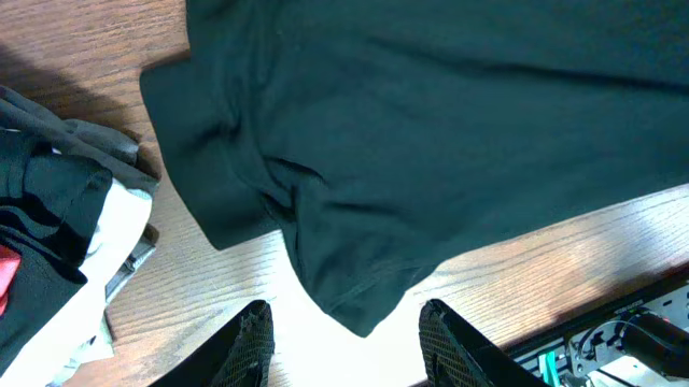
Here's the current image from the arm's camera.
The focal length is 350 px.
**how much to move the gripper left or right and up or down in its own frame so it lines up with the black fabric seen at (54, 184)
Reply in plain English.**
Go 0.204 m to the left and 0.028 m down.

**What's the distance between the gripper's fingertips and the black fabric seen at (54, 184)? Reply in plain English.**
It's 0.254 m.

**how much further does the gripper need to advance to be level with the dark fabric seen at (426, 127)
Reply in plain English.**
It's 0.261 m.

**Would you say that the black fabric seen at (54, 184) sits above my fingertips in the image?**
Yes.

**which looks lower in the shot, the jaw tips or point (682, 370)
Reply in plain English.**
Point (682, 370) is lower in the shot.

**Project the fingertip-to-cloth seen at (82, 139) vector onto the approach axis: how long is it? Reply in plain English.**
Roughly 0.210 m.

